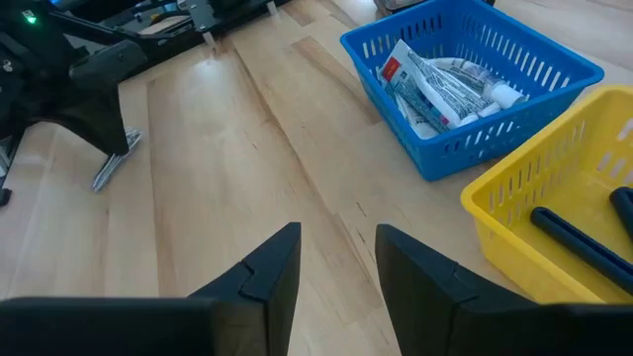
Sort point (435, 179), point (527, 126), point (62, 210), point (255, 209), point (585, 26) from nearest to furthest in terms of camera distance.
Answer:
point (527, 126), point (435, 179), point (255, 209), point (585, 26), point (62, 210)

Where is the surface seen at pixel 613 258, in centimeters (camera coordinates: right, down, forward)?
(14.7, 3.8, 15.7)

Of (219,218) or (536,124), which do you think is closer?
(536,124)

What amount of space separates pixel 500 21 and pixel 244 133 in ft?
0.772

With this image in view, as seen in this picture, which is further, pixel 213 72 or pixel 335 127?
pixel 213 72

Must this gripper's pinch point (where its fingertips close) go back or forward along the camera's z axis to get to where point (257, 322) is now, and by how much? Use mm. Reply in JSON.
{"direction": "back", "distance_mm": 59}

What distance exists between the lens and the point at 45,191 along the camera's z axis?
1.170ft

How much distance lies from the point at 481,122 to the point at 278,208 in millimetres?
152

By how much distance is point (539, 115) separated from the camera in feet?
0.614

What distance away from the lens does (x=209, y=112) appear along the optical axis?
36.6cm

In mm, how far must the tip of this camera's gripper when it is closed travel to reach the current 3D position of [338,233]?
117

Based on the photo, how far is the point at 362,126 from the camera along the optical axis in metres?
0.285

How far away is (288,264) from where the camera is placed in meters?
0.075

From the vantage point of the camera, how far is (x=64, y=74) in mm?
278

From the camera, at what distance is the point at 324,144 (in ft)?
0.926

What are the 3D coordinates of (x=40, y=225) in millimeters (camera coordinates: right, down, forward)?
(-275, 46, 320)

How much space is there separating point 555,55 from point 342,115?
0.161 metres

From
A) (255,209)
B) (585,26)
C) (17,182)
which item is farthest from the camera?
(17,182)

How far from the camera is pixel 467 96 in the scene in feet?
0.778

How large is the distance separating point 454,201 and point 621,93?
101 millimetres

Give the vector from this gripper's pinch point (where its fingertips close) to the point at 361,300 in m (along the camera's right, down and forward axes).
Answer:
(0.018, 0.053, 0.082)

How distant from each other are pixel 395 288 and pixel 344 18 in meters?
0.411

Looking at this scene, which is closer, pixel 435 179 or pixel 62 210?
pixel 435 179

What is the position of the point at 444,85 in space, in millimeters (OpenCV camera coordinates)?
(96, -70, 236)

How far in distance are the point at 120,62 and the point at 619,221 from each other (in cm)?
36.4

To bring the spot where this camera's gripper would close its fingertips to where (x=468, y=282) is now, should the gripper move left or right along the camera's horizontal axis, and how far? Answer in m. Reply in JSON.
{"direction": "right", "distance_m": 0.022}

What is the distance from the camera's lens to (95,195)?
32.7 cm
